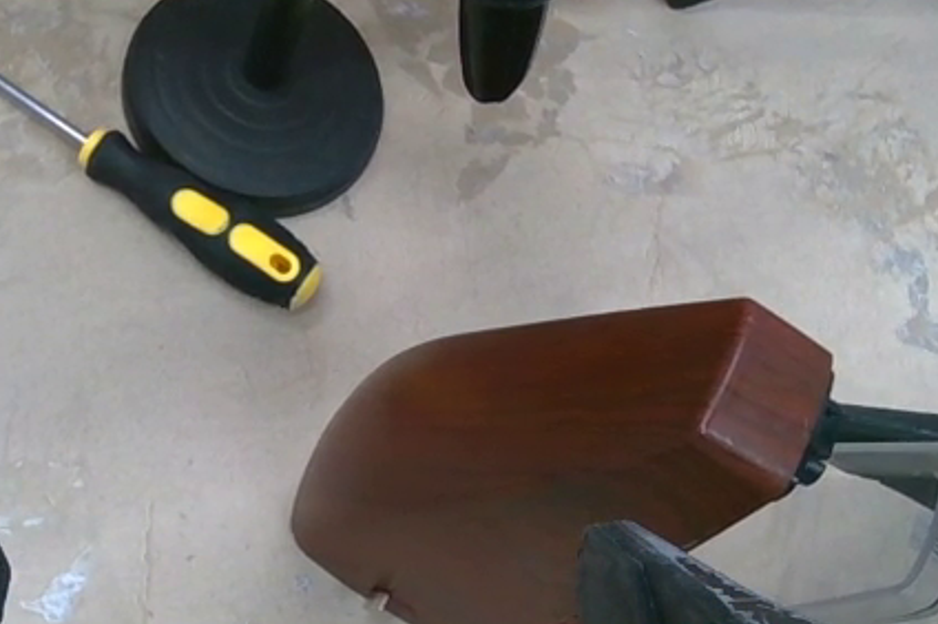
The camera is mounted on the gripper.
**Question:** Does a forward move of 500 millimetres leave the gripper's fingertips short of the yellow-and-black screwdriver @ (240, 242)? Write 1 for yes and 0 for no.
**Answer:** 0

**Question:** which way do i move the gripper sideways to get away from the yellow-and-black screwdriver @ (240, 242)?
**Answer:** right

